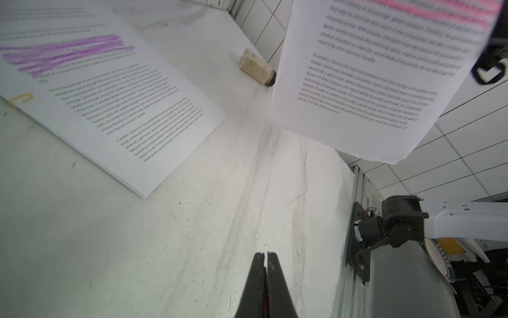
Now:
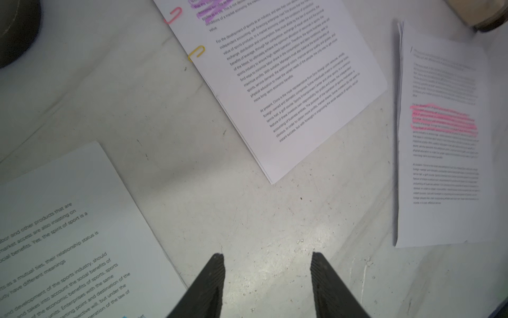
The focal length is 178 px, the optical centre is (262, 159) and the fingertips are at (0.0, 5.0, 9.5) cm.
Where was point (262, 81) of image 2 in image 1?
[113, 119]
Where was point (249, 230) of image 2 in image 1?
[127, 250]
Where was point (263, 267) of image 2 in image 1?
[153, 282]
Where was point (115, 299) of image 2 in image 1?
out of view
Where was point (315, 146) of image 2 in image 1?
[181, 160]
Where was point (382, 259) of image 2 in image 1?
[265, 229]
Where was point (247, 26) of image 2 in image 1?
[87, 80]
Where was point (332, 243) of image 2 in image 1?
[221, 231]
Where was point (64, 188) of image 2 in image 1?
out of view
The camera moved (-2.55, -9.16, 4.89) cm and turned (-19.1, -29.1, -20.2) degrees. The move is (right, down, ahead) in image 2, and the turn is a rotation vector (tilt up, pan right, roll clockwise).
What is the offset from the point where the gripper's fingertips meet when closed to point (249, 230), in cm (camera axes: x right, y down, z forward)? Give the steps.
In image 1: (127, 250)
Lens distortion: small
With the camera's turn undone = (127, 250) rotated by (19.1, 29.1, 20.2) degrees = (233, 149)
Parallax in y = 149 - 230 = -81 px
Pixels from centre = 149 - 159 = -10 px
Depth = (focal length * move down - pixels from centre * move ahead) / parallax = (178 * (-9.16) - (-10) * 4.89) / (-81) = (-1630.48 - (-48.9)) / (-81) = -1581.58 / (-81) = 19.5 cm
Right of the camera ≈ -1.5 cm
Down from the camera ≈ 7.2 cm
From the fingertips = (right, down, depth) - fingertips = (-1.5, 7.2, 19.5) - (0.0, 5.0, 9.5) = (-1.5, 2.2, 10.0) cm
Is that point where the fingertips would close? no
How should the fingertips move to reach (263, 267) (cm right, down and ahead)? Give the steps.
In image 1: (153, 282)
Lens distortion: small
With the camera's turn undone = (153, 282) rotated by (19.1, 29.1, 20.2) degrees = (243, 178)
Parallax in y = 178 - 267 = -89 px
Pixels from centre = 178 - 159 = 19 px
Depth = (focal length * move down - pixels from centre * move ahead) / parallax = (178 * (-9.16) - 19 * 4.89) / (-89) = (-1630.48 - 92.91) / (-89) = -1723.39 / (-89) = 19.4 cm
Right of the camera ≈ 0.0 cm
Down from the camera ≈ 11.1 cm
From the fingertips = (right, down, depth) - fingertips = (0.0, 11.1, 19.4) - (0.0, 5.0, 9.5) = (0.0, 6.1, 9.9) cm
Is that point where the fingertips would close? no
